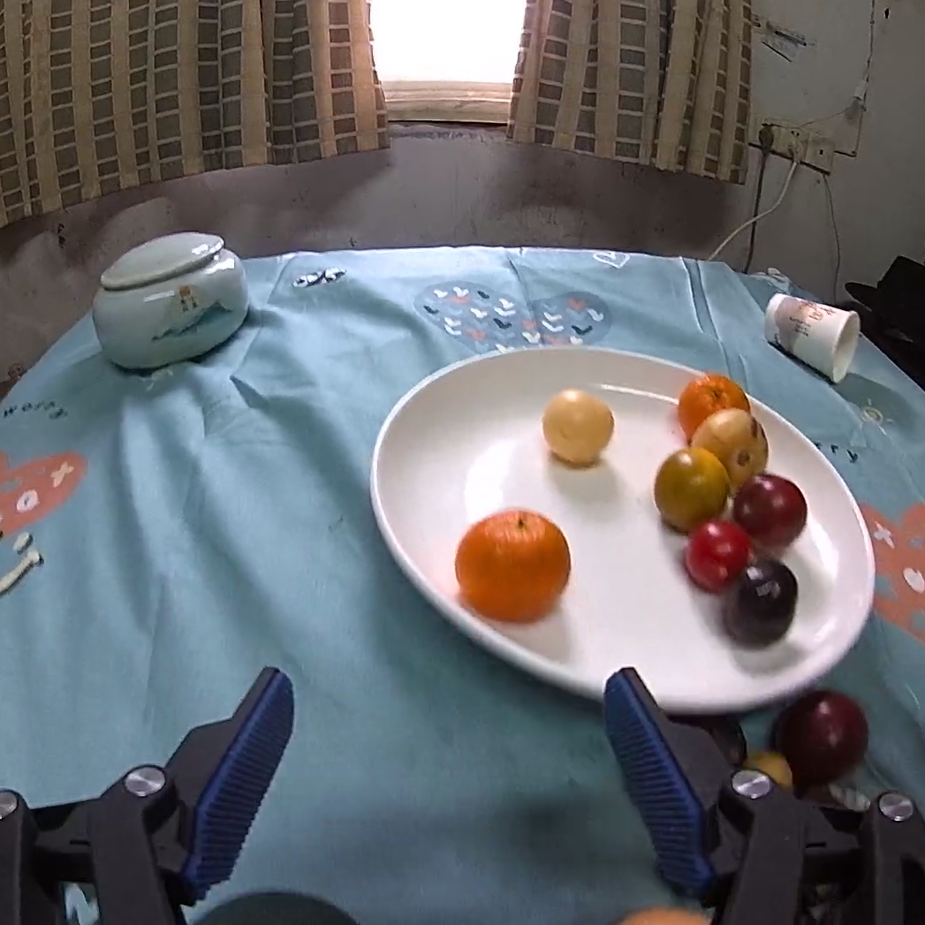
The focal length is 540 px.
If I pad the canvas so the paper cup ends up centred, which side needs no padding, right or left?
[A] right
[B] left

B

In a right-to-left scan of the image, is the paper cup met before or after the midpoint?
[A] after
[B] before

B

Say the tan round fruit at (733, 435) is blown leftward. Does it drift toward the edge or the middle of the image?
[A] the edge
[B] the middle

B

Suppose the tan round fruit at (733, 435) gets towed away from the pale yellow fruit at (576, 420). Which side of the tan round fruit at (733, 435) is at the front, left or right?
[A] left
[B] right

B

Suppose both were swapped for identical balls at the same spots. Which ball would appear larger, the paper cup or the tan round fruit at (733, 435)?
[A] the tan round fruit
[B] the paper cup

A

